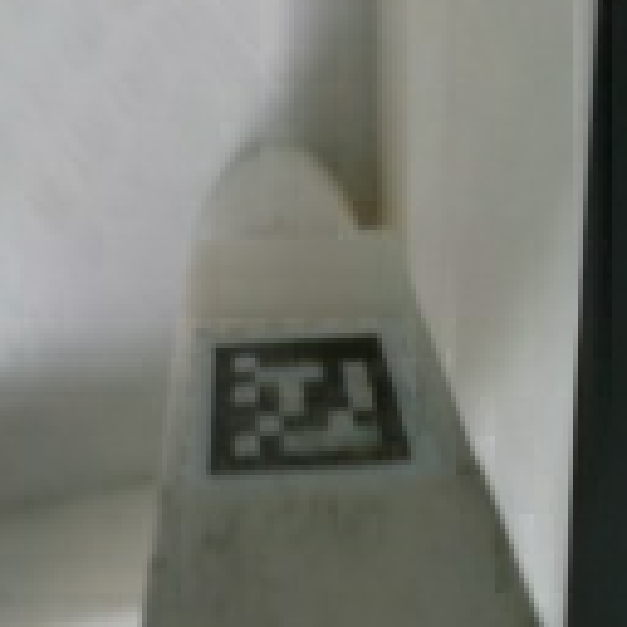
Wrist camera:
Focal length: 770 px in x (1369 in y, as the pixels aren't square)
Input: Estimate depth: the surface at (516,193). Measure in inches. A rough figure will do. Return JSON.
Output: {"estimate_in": 5}
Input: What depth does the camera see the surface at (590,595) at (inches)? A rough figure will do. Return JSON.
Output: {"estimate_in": 7}
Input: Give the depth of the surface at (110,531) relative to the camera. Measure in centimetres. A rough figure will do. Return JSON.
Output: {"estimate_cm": 14}
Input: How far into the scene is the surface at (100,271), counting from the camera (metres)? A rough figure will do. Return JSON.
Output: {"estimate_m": 0.14}
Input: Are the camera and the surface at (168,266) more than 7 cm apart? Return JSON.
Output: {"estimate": true}
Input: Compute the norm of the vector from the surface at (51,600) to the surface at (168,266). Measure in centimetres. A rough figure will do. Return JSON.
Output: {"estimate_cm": 4}
